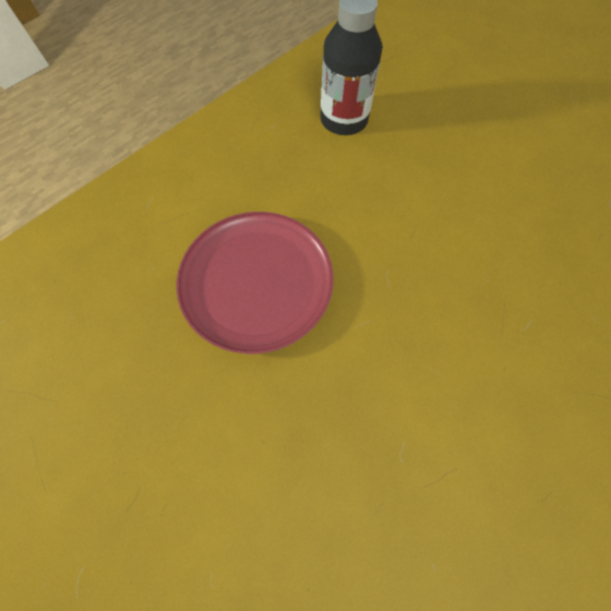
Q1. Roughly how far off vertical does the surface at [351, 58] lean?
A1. About 31 degrees.

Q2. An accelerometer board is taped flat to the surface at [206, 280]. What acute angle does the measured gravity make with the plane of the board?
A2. About 90 degrees.

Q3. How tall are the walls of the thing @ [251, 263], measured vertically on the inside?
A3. About 0.009 metres.

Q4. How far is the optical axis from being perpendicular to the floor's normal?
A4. About 69 degrees.

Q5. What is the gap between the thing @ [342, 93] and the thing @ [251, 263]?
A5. About 0.120 metres.

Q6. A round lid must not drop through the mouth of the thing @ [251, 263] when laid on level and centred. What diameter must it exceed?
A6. About 0.128 metres.

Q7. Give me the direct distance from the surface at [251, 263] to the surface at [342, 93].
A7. About 0.178 metres.

